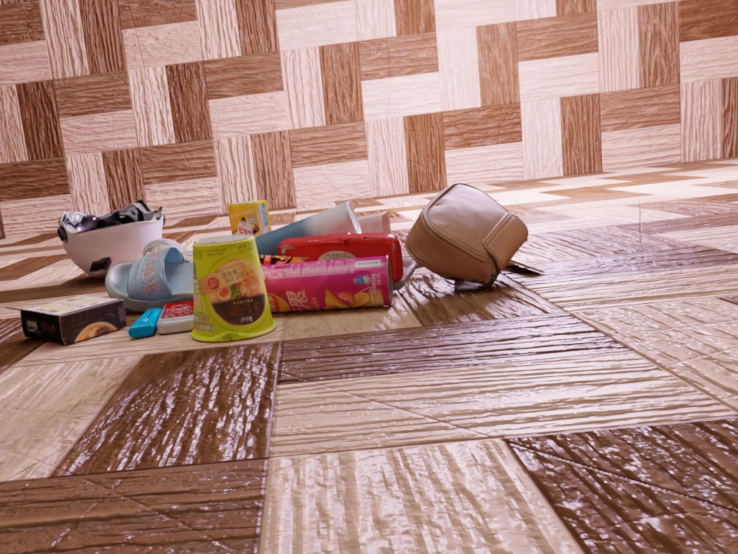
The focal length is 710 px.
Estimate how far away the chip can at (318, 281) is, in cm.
97.3
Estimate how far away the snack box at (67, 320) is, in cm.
100.0
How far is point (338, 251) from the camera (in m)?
1.043
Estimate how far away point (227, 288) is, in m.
0.848
